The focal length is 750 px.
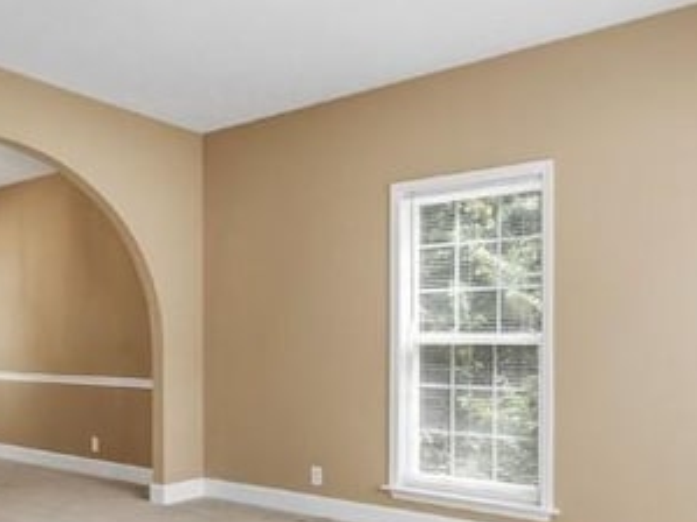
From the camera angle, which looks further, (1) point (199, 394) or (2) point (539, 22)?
(1) point (199, 394)

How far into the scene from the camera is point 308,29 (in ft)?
13.0

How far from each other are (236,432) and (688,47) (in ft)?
11.8

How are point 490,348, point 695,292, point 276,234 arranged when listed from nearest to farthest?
point 695,292
point 490,348
point 276,234

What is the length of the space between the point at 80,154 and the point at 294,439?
90.4 inches

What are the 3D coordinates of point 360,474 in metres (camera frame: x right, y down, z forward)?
(0.07, 1.34, 4.63)

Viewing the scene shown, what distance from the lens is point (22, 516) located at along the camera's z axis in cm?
467

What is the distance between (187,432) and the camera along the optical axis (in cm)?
531

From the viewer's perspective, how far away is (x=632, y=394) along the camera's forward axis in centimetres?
370

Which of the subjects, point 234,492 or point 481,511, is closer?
point 481,511

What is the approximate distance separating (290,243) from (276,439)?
4.38ft

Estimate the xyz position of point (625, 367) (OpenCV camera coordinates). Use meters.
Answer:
(1.36, 0.53, 3.74)

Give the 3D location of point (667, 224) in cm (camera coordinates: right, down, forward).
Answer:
(152, -16, 369)

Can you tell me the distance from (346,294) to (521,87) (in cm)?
159

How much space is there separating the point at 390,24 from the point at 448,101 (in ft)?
2.37

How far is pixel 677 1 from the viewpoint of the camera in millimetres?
3693

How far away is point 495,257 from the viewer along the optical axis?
169 inches

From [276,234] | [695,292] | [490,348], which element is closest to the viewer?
[695,292]

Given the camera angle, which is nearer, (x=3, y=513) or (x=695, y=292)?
(x=695, y=292)

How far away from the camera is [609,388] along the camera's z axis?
12.4ft

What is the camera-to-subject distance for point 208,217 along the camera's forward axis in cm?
559

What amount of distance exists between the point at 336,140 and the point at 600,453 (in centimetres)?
250

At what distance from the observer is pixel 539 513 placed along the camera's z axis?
388cm
